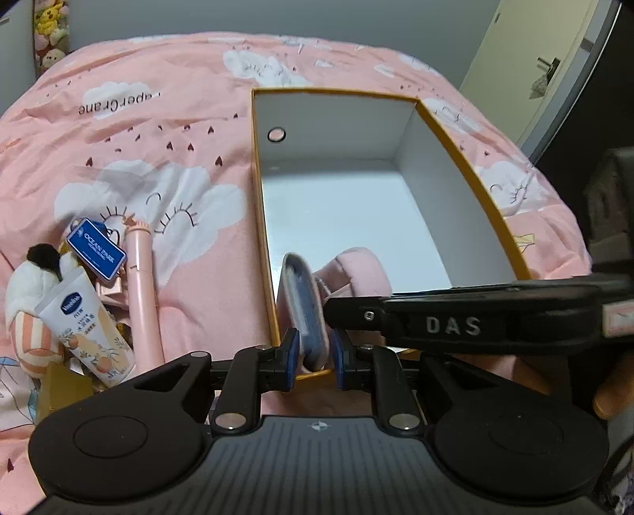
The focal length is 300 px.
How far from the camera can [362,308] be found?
0.146 metres

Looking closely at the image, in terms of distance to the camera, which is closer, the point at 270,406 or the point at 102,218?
the point at 270,406

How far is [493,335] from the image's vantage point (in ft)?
0.274

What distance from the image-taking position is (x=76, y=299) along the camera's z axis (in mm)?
180

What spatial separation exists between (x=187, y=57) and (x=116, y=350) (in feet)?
2.086

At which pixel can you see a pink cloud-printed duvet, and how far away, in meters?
[165, 130], 0.354 meters

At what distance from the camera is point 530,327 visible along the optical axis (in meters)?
0.074

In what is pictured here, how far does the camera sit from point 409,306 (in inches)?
4.36

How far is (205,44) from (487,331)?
82.1cm

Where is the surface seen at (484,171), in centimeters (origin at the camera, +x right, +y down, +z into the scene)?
(30.4, -17.5, 46.7)

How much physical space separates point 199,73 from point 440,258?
60.7 cm

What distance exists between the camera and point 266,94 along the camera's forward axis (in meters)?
0.287

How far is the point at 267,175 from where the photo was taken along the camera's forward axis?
37.0cm

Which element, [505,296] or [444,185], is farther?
[444,185]

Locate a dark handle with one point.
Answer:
(549,65)

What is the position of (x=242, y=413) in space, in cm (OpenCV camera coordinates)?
(-1.8, 3.5, 6.3)

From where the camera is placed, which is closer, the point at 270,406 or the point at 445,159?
the point at 270,406

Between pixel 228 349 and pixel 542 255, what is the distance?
372mm

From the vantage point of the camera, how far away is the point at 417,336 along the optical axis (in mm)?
108
